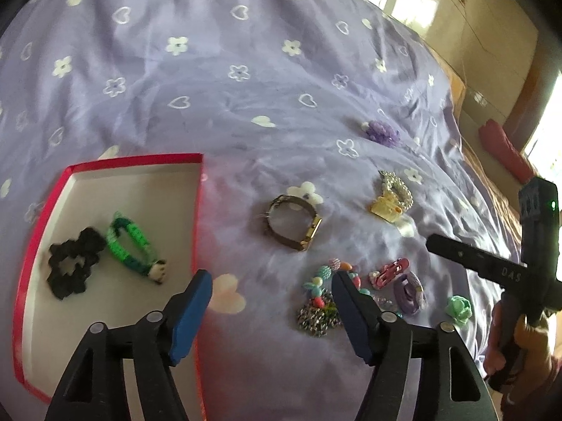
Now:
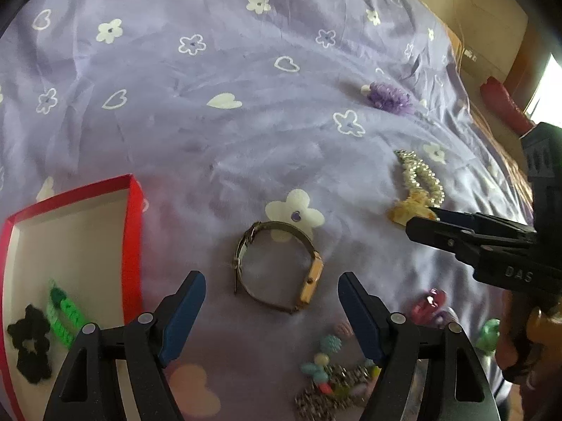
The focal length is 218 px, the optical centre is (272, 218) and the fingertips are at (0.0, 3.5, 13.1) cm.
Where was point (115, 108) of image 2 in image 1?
[180, 108]
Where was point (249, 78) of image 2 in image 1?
[280, 107]
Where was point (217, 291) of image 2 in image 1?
[252, 232]
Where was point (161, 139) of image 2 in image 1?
[218, 137]
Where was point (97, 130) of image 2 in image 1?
[164, 120]
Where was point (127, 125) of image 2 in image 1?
[191, 122]
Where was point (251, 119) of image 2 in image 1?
[281, 136]
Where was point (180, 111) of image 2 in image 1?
[232, 122]
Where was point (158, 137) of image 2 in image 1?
[215, 135]
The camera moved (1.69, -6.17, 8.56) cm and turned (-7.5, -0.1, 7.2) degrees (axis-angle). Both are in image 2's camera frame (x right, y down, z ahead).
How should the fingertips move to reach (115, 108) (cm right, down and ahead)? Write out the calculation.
Same point in image 1: (180, 108)
Lens distortion: too large to triangulate
Estimated depth ≈ 18.4 cm
Right of the camera ≈ -18.6 cm
Down from the camera ≈ -13.1 cm
Offset = (right, down, depth) − fingertips = (-18.6, -13.1, 18.4) − (0.0, 3.5, 13.1) = (-18.6, -16.6, 5.3) cm
Between the fingers? no
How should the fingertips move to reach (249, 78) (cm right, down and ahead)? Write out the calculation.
Same point in image 1: (280, 107)
Lens distortion: too large to triangulate
Estimated depth ≈ 23.9 cm
Right of the camera ≈ -2.8 cm
Down from the camera ≈ -18.1 cm
Offset = (right, down, depth) − fingertips = (-2.8, -18.1, 23.9) − (0.0, 3.5, 13.1) = (-2.8, -21.6, 10.8) cm
Between the fingers? no
